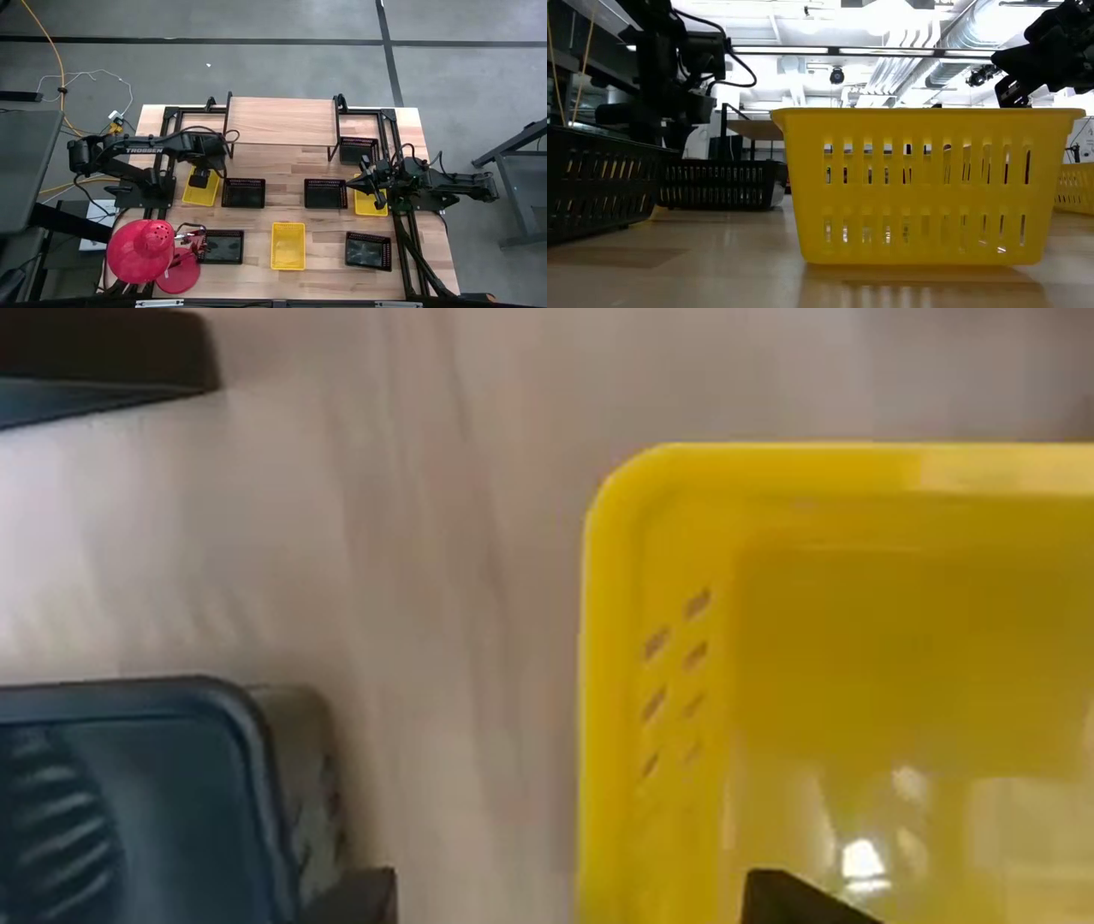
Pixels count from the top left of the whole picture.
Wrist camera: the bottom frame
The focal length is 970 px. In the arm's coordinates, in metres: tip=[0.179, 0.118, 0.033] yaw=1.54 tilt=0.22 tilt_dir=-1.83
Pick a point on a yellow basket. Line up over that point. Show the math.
Yellow basket: at (1030, 805)
Spot straight below the gripper: (585, 918)
Gap right in the picture ≈ 0.059 m
Gap up in the picture ≈ 0.002 m
Picture right, in the arm's axes = (cos(yaw), sin(yaw)) = (cos(1.54), sin(1.54)) = (0.031, 1.000)
Picture up, in the arm's axes = (-sin(yaw), cos(yaw)) = (-1.000, 0.031)
Move = gap right * picture right + gap up * picture up = 0.059 * (0.031, 1.000) + 0.002 * (-1.000, 0.031) = (0.000, 0.059) m
Goal = tip + move = (0.179, 0.118) + (0.000, 0.059) = (0.179, 0.177) m
Length of the move = sqrt(0.000^2 + 0.059^2) = 0.059 m
Lined up before the move (within 0.02 m)? 0.059 >= 0.02, so no
